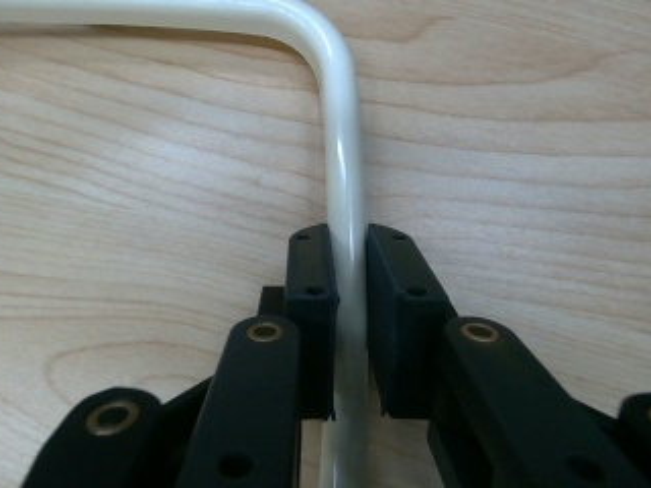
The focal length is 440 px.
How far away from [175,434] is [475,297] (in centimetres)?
8.1

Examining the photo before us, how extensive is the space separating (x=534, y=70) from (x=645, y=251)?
6.1 cm

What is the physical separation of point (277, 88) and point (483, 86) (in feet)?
0.20

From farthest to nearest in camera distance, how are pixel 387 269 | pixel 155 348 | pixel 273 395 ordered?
1. pixel 155 348
2. pixel 387 269
3. pixel 273 395

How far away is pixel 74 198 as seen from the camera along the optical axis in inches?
4.67

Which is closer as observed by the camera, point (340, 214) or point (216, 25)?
point (340, 214)

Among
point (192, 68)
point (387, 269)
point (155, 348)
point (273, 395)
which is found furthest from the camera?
point (192, 68)

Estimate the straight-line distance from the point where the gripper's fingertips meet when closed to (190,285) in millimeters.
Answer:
38

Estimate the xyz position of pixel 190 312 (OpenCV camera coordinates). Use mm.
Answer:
(-35, 17, 111)

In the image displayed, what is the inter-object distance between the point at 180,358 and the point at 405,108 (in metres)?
0.09

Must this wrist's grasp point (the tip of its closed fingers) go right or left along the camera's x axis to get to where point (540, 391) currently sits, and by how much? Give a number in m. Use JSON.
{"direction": "right", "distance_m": 0.025}

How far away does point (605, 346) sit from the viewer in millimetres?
113

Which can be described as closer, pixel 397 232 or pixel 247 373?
pixel 247 373

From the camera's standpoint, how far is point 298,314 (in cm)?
7.4

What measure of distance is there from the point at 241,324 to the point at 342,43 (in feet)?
0.25

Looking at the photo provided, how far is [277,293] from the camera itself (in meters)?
0.09

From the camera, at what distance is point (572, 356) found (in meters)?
0.11

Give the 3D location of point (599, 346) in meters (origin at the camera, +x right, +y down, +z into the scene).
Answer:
(0.068, 0.026, 0.113)

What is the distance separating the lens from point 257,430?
0.05m

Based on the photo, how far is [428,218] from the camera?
0.398 ft

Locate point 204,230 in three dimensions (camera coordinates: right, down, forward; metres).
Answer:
(-0.033, -0.004, 0.117)

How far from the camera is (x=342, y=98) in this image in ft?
0.34

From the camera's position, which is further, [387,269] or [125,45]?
[125,45]

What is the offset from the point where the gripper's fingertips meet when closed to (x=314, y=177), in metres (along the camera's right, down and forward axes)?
(-0.006, -0.025, 0.010)

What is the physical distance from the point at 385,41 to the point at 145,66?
7.4cm

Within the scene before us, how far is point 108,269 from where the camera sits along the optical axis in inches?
4.46

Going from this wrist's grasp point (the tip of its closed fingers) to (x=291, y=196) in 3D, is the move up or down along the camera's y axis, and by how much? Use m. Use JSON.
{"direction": "up", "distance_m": 0.020}
